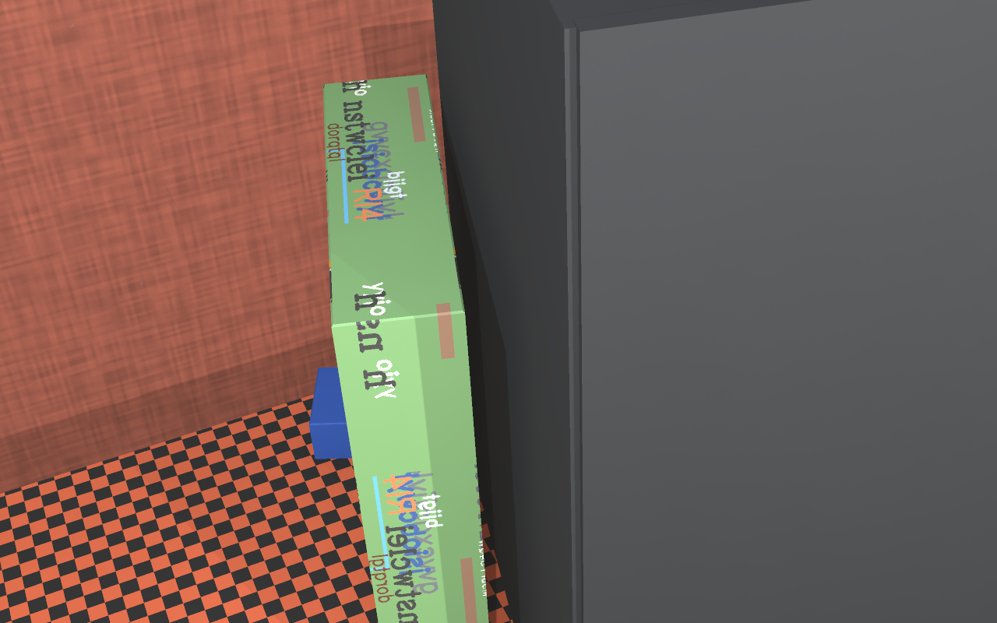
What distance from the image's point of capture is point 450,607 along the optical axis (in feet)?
2.123

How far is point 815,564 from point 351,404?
200 mm

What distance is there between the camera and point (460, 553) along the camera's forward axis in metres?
0.624

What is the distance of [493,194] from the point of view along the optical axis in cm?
56.9

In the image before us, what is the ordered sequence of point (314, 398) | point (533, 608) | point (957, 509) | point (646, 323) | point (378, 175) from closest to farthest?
1. point (646, 323)
2. point (957, 509)
3. point (378, 175)
4. point (533, 608)
5. point (314, 398)

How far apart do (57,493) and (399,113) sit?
38.3cm

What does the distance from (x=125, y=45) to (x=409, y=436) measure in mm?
545

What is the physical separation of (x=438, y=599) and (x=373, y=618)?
15.0 cm

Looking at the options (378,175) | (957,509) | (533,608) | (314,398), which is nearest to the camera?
(957,509)

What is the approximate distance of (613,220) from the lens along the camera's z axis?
41.5cm

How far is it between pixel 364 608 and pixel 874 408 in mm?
389

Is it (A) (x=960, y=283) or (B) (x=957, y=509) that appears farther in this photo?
(B) (x=957, y=509)

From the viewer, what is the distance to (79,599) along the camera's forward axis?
2.625ft

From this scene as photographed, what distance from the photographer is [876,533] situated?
53.9 cm

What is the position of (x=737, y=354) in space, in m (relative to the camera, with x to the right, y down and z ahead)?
(0.082, 0.015, 0.462)

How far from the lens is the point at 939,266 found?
0.455 metres

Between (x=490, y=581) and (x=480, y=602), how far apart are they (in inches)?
5.95

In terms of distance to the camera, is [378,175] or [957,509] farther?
[378,175]

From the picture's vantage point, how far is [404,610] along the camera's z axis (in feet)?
2.113

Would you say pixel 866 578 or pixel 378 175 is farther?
pixel 378 175

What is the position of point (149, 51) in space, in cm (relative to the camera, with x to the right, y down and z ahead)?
(-26.0, -19.5, 100.6)

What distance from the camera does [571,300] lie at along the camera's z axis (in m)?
0.437

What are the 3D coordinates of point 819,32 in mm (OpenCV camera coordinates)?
(93, -81, 388)
